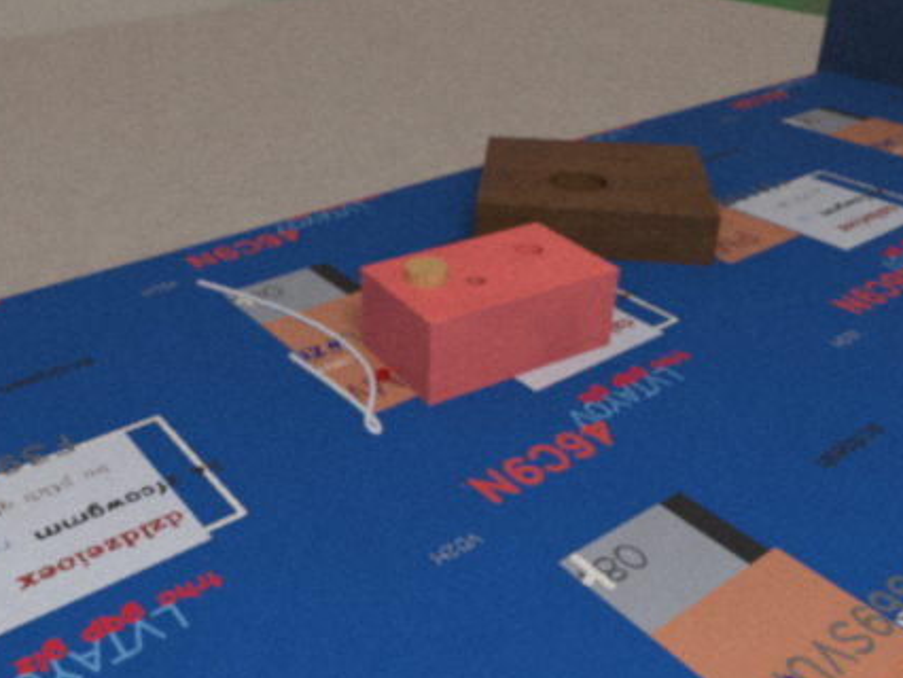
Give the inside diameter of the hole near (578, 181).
around 0.05 m
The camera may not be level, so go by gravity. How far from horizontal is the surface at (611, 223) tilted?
around 90°
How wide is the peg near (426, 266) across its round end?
around 0.03 m
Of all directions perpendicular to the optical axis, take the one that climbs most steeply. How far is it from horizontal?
around 59°
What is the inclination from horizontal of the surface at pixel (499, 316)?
around 89°
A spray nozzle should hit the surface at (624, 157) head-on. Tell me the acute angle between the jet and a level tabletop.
around 90°
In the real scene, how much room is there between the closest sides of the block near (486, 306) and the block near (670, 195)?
around 0.07 m
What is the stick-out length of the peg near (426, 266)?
around 0.01 m
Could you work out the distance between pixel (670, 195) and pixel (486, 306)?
around 0.29 m
